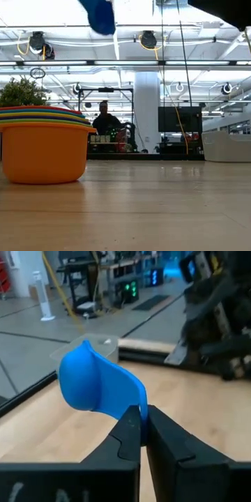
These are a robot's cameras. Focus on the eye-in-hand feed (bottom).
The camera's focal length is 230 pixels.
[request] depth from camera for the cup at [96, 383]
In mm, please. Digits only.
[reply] 158
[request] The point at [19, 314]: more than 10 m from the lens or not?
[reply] no
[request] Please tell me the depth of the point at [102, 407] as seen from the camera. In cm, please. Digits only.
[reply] 15.8
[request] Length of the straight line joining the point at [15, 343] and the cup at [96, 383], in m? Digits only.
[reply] 3.787
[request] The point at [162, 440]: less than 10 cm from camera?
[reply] yes
